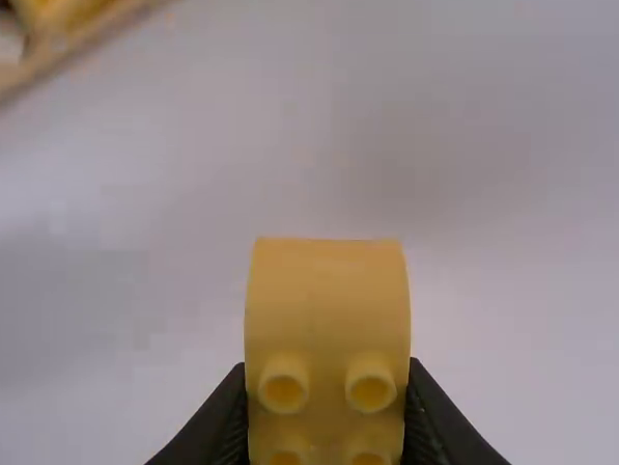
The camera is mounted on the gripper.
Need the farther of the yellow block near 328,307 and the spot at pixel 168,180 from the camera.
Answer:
The spot at pixel 168,180.
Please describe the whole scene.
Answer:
Two dark gripper fingers hold a yellow toy brick with a curved top and hollow round studs. Behind it is a plain, pale surface that is out of focus. In the upper left corner, part of a blurry tan edge with yellow items beside it can be seen.
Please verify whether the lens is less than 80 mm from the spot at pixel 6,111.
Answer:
No.
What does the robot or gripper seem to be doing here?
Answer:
Gripping a toy building piece
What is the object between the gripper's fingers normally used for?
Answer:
It is normally used for building toy models by connecting it with other pieces.
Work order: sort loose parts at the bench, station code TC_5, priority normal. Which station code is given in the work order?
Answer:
TC_5
